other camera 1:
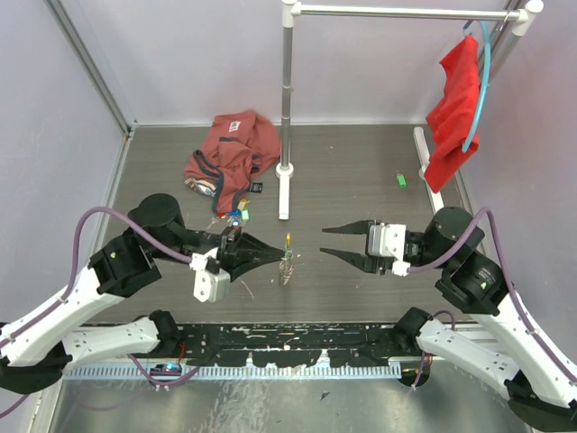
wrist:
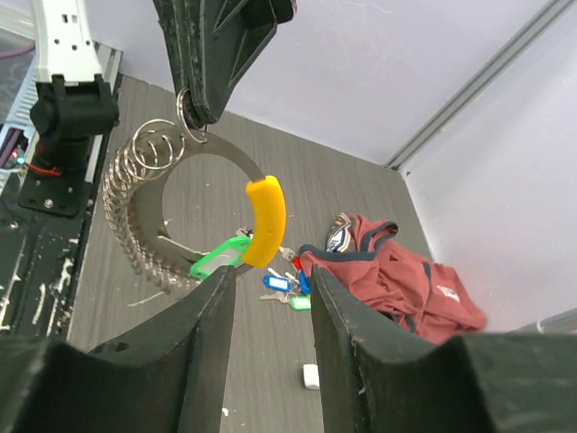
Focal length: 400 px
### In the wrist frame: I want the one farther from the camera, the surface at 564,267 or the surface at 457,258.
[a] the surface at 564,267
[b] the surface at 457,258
b

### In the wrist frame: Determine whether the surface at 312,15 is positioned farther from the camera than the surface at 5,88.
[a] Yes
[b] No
a

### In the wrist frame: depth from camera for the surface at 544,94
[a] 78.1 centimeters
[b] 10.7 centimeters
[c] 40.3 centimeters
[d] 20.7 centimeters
a

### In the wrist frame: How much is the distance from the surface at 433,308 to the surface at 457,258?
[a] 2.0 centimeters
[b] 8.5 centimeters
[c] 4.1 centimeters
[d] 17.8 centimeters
d

